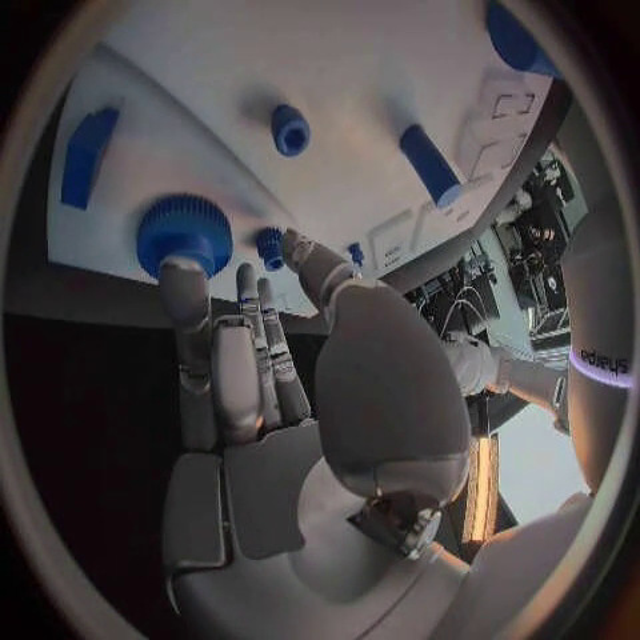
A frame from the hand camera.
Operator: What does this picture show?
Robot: A grey robotic hand reaches toward a pale surface holding several blue parts, seen through a round wide-angle view.
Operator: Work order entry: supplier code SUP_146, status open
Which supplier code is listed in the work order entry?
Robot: The supplier code listed is SUP_146.
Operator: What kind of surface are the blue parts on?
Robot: A pale, whitish panel or tabletop
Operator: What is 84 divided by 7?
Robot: 12
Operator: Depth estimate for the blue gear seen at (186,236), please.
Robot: 7.8 centimeters.
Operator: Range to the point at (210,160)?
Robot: 6.4 centimeters.
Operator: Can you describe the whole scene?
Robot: A jointed grey robotic hand extends its fingers toward a pale surface with blue parts on it, including a wide ridged gear and a cylinder. Another robot part with a glowing light band is at the right, and cluttered equipment can be seen behind it. The fisheye view has a dark rounded border.
